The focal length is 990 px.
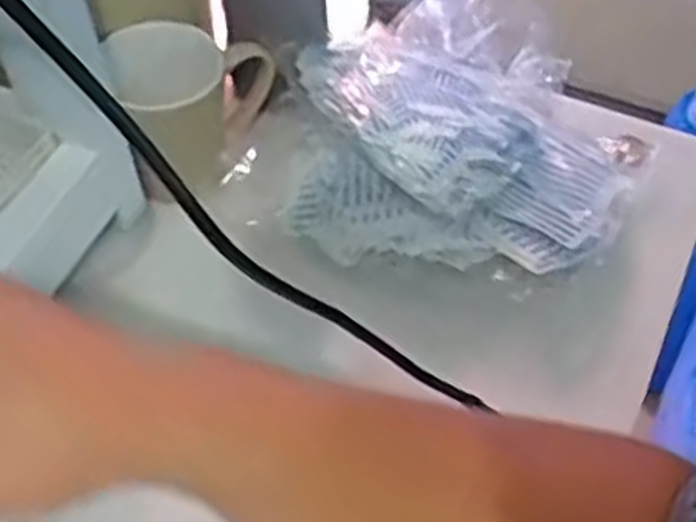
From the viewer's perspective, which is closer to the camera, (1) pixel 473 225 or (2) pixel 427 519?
(2) pixel 427 519

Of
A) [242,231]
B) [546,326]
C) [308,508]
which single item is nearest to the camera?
[308,508]

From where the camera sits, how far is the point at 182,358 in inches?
12.33

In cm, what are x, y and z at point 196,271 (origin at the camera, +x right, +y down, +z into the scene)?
(-9.9, 0.7, 66.1)

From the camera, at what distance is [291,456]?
322mm

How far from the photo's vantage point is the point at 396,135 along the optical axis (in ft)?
2.065

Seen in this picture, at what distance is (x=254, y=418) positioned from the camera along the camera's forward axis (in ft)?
1.042

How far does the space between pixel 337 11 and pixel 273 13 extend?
5.371 feet

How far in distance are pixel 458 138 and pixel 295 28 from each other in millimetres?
143

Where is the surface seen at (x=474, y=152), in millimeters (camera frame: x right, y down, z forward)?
(81, -69, 624)

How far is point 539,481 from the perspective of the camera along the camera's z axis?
339 millimetres

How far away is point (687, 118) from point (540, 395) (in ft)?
3.091

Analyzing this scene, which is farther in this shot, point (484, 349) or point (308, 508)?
point (484, 349)

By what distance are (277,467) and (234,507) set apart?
0.079ft

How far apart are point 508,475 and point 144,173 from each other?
1.298 feet

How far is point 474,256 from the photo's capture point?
2.041 feet

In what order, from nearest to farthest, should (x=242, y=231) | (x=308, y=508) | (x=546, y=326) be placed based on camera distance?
(x=308, y=508), (x=546, y=326), (x=242, y=231)

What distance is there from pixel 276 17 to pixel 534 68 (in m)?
0.177

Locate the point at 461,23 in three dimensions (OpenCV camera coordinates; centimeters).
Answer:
(8.1, -16.8, 70.1)

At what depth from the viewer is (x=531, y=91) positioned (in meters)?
0.661

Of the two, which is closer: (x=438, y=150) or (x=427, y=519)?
(x=427, y=519)

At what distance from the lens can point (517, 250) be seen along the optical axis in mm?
620

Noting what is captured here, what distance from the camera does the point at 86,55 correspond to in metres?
0.558
